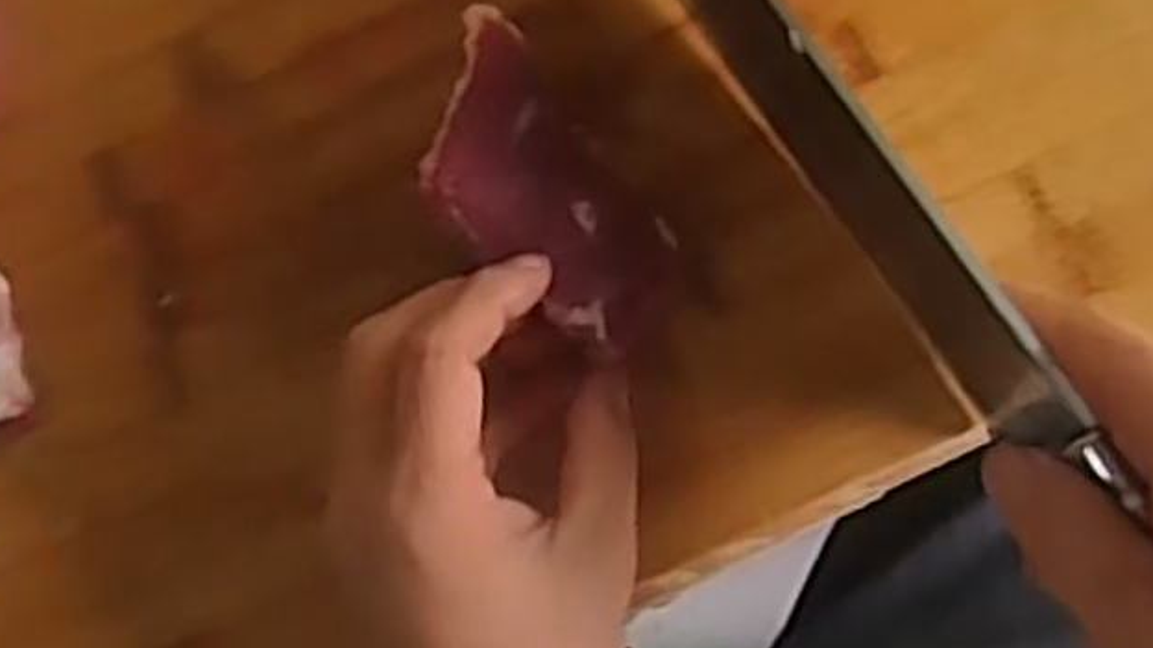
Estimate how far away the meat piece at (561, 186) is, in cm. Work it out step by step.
Endpoints: (463, 19), (670, 307)
Physical size ≈ 9.8 cm
Size in pixels = √((670 - 463)² + (307 - 19)²) = 355 px
Focal length ≈ 1450 px
Depth = focal length × physical size / size in pixels = 1450 × 9.8 / 355 = 40.0 cm
